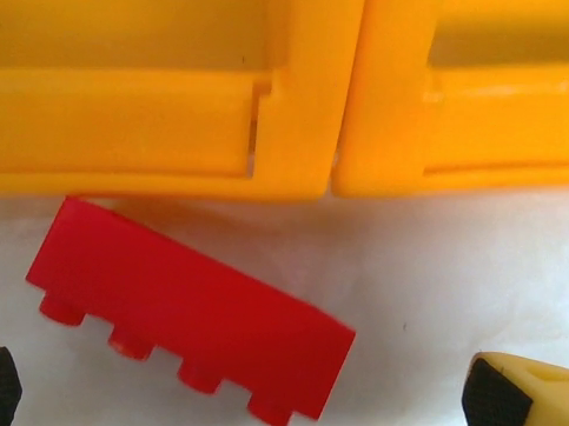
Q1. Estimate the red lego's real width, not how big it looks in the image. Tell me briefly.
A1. Roughly 21 mm.

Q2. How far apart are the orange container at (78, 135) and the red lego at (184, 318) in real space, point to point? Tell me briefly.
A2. Estimated: 43 mm.

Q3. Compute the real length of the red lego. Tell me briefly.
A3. 69 mm, roughly.

